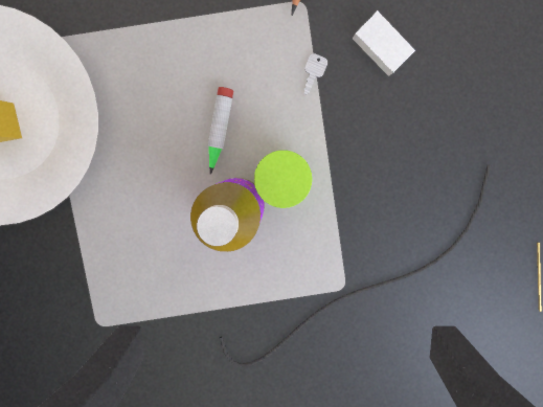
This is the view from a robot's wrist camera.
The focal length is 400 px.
<question>Does the TCP fall short of the block near x=383, y=43 after 10 cm along its heading? Return a boolean.</question>
<answer>True</answer>
<question>What's the camera depth reading for the key near x=314, y=70? Roughly is fine.</question>
<answer>Roughly 44 cm</answer>
<question>Operator question: is the marker near x=219, y=125 to the gripper's left in this view? Return a boolean.</question>
<answer>True</answer>
